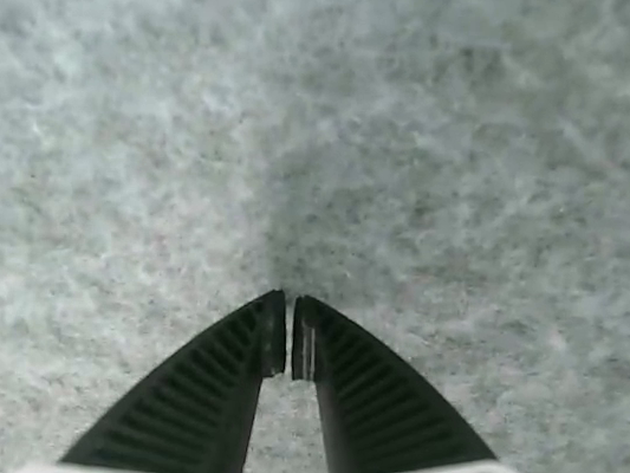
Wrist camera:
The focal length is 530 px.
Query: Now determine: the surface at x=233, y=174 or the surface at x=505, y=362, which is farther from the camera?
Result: surface at x=505, y=362
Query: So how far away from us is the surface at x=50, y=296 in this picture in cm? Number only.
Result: 12.8
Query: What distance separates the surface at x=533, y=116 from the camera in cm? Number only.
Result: 9.5
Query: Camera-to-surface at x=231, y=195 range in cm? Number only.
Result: 11.0
